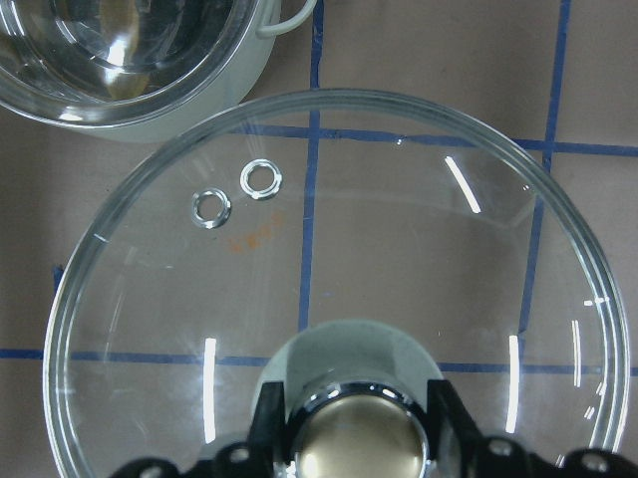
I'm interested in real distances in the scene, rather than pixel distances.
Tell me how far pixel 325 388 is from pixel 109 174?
0.384 meters

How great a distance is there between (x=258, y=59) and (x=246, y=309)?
23.1 cm

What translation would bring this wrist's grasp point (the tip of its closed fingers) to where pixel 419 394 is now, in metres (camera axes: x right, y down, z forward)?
(0.022, -0.005, 0.001)

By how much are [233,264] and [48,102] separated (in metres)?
0.205

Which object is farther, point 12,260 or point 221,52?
point 12,260

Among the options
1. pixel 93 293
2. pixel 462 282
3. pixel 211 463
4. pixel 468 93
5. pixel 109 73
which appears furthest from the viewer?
pixel 462 282

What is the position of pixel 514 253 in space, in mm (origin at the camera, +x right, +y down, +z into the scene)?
(196, 18, 476)

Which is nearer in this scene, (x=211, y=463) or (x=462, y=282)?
(x=211, y=463)

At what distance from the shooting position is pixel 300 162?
0.451 m

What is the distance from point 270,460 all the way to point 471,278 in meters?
0.398

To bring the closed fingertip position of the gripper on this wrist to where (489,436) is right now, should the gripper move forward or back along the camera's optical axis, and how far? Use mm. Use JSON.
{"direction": "back", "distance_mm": 43}

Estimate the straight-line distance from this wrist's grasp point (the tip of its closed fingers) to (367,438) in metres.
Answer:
0.023

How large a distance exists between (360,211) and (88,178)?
268 millimetres

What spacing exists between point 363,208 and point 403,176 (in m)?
0.050

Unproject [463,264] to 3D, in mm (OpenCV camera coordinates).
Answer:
(142, 29, 476)

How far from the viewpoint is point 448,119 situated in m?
0.203

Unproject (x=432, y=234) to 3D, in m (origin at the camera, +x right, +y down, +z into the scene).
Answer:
(0.109, -0.001, 0.469)

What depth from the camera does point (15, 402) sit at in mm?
479

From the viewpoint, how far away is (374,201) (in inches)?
18.14

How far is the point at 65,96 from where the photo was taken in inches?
12.73

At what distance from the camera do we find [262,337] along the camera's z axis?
45.9 cm

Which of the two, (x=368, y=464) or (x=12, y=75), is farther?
(x=12, y=75)

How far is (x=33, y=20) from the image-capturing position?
1.201 ft

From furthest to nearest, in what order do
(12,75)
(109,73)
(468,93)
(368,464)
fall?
(468,93) > (109,73) > (12,75) > (368,464)

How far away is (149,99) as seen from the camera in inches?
12.42

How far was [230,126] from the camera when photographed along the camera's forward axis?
20.7cm

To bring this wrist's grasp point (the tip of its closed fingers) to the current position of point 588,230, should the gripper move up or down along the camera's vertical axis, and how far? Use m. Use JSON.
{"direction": "up", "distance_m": 0.062}
